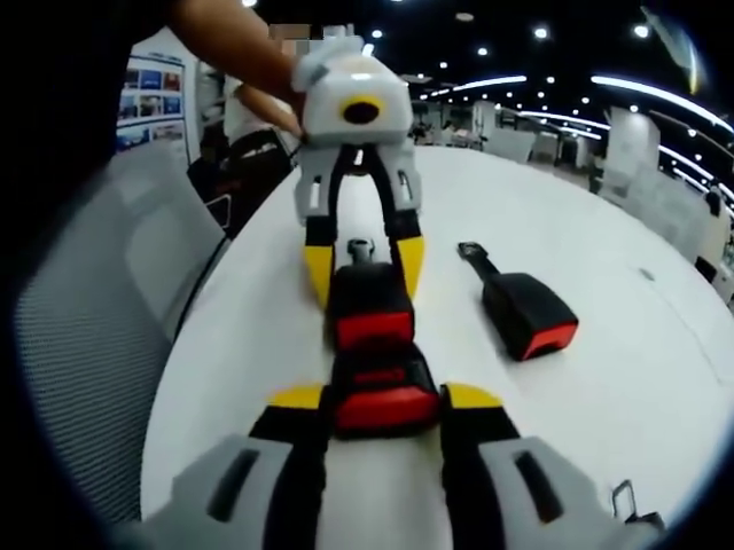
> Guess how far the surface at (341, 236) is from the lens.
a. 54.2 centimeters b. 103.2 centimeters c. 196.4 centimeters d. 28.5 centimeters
d.
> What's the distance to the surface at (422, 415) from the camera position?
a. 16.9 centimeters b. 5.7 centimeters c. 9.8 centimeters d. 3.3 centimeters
c.
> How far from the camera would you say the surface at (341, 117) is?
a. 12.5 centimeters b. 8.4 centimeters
a.
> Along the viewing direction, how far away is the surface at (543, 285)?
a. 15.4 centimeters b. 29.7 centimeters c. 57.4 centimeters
a.
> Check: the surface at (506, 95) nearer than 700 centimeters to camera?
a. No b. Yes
b.
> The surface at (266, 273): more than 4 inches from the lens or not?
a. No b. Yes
b.
